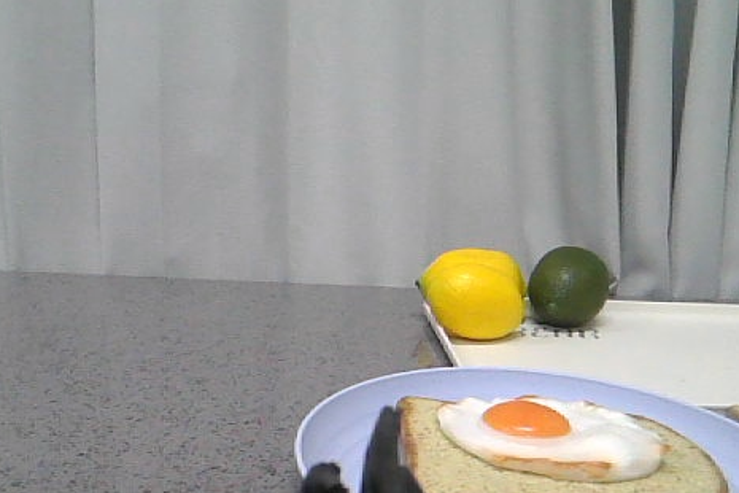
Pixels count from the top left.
- Is the width of the lime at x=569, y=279 shorter than 10cm?
- yes
- Which lateral direction should the lime be displaced in so that it is horizontally centred in the frame, the camera remaining stationary?
- left
